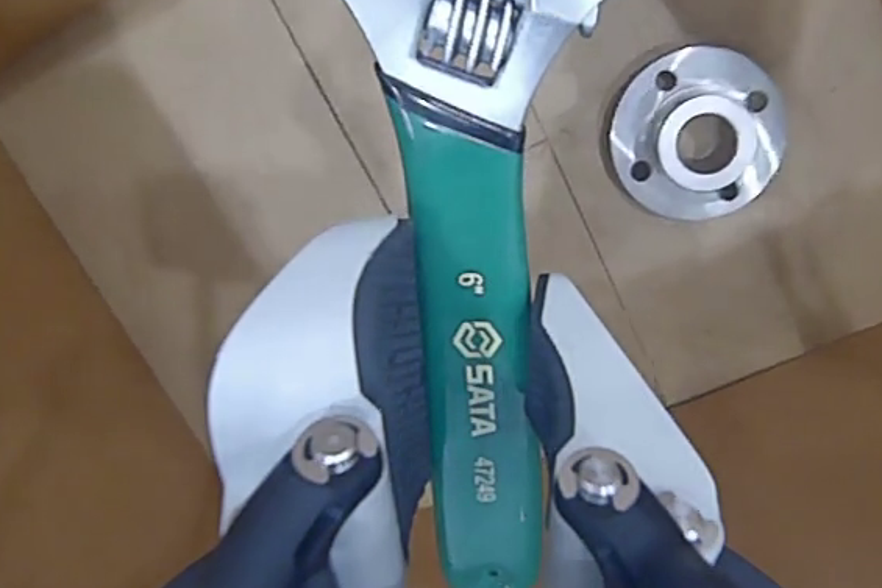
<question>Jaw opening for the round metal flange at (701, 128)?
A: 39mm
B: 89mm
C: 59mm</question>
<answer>C: 59mm</answer>
